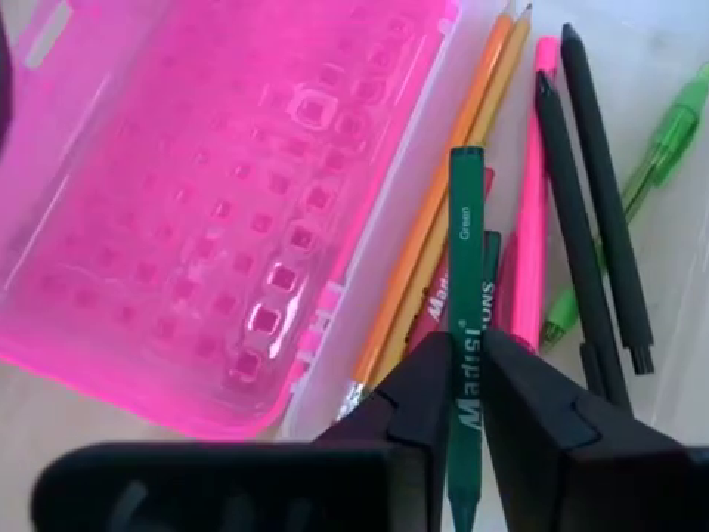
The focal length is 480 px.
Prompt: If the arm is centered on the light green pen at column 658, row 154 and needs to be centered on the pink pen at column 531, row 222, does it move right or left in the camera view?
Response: left

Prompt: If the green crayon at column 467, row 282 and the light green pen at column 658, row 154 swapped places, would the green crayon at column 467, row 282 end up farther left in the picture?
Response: no

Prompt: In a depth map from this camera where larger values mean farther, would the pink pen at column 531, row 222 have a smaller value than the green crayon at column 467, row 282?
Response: no

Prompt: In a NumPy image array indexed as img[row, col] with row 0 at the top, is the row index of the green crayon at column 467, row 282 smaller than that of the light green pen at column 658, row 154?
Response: no

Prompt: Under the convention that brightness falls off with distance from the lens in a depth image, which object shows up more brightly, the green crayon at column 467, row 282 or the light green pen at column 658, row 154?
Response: the green crayon

